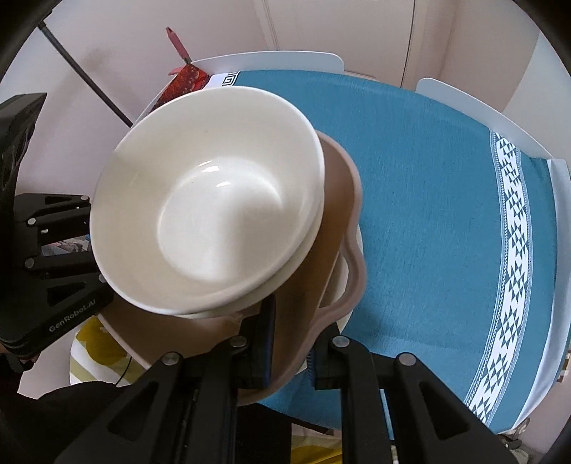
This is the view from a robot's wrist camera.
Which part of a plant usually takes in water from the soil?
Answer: The roots
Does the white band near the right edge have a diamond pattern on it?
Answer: Yes, the white band has a pattern of diamonds.
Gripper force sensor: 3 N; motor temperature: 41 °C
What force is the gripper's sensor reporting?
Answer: 3 N
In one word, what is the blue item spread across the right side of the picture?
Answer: Tablecloth
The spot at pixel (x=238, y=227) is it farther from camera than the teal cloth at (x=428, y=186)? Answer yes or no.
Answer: no
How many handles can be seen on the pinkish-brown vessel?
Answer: One handle
